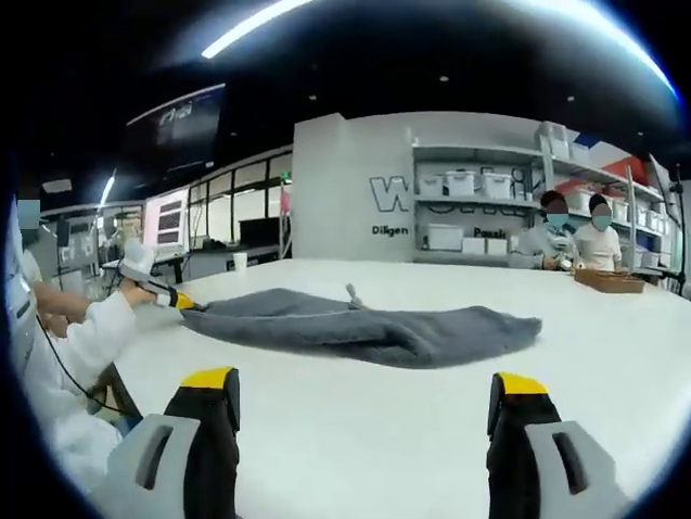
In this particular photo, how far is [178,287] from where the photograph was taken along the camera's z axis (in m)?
0.717

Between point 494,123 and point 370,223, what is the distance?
2237mm

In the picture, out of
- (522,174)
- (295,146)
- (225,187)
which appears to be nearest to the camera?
(522,174)

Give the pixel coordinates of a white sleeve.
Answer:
[79,336]

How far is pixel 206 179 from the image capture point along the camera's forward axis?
4.684 metres

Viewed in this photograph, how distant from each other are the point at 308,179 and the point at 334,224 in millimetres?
741

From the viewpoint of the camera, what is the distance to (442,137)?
2.463 meters

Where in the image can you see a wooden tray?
(612, 280)

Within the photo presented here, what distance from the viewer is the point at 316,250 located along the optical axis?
312.8cm

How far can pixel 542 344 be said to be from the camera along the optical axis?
25.3 centimetres

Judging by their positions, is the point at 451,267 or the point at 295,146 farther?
the point at 295,146

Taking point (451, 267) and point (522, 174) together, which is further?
point (522, 174)

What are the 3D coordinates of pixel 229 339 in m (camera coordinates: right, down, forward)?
(-0.199, 0.132, 0.338)

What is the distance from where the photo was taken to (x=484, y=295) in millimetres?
556

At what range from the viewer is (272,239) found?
3791mm

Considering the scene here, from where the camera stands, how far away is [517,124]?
2.021 m

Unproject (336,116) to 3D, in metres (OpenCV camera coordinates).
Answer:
(-0.146, -1.990, 2.755)

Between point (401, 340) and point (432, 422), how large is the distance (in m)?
0.136

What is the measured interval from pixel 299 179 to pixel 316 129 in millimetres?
773
